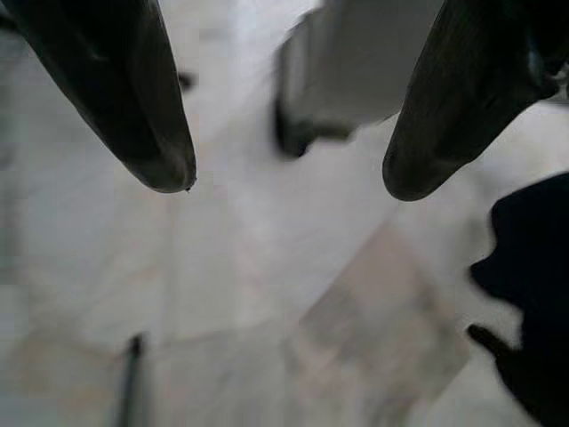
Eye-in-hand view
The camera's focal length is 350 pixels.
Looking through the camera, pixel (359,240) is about 0.638m away.
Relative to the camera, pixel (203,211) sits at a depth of 0.597m.
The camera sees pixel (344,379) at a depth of 0.643m.
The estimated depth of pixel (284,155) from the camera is 0.611m.
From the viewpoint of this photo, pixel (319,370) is 0.633m away.
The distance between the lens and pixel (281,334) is 0.620m.
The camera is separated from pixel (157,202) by 0.588m.
